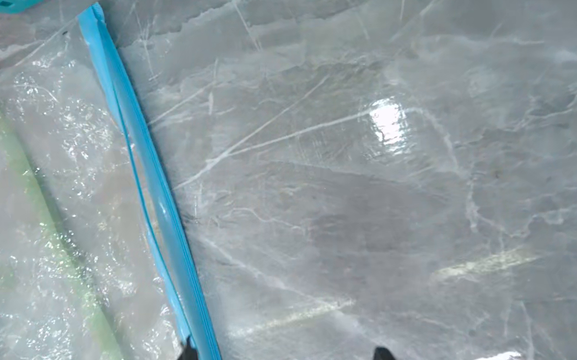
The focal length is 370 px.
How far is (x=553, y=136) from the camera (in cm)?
16.7

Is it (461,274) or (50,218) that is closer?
(461,274)

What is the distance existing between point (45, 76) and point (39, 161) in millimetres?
48

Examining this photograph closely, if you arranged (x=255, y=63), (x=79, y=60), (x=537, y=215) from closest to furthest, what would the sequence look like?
(x=537, y=215), (x=255, y=63), (x=79, y=60)

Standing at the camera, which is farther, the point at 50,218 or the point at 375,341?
the point at 50,218

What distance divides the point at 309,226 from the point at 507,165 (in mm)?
97

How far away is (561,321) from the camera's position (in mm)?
169

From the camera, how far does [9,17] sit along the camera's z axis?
0.23 m

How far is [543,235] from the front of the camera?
169 millimetres

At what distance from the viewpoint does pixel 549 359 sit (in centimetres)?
17.1

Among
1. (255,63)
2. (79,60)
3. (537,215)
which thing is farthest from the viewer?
(79,60)

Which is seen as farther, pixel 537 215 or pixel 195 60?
pixel 195 60

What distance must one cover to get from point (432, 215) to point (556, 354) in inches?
3.00

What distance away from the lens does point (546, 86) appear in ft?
0.55

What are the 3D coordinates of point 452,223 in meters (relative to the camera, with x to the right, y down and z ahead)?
(0.077, 0.018, 0.177)

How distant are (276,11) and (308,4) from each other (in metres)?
0.02

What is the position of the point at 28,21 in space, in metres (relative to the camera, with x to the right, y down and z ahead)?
(-0.165, -0.095, 0.230)

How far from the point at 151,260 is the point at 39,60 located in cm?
13.4

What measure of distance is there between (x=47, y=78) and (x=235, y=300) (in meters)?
0.17

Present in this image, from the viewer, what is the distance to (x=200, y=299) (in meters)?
0.20

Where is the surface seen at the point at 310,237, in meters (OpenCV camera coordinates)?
(0.011, 0.027, 0.192)

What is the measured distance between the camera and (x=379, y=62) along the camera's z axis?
182 mm

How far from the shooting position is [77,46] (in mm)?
219
